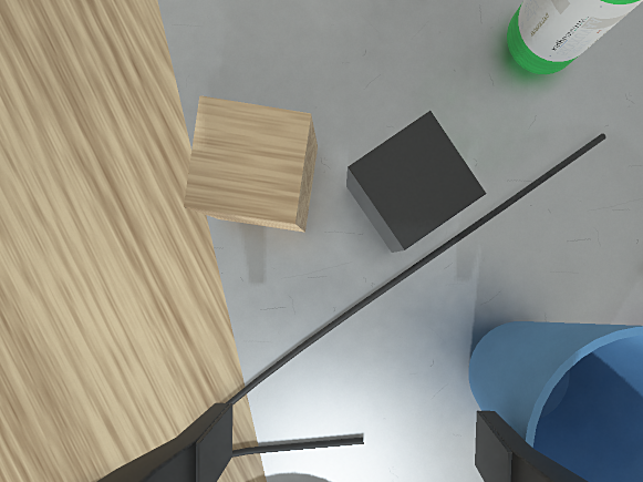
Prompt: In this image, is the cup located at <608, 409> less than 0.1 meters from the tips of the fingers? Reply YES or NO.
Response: NO.

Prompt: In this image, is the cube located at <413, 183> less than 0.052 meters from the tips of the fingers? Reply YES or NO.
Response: NO.

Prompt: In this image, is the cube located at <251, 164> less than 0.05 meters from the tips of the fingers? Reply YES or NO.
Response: NO.

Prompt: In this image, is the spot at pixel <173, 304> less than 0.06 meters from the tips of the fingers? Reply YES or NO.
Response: NO.

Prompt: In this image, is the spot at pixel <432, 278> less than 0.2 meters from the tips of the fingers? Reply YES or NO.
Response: YES.

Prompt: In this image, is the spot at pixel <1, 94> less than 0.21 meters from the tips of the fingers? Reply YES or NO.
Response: NO.

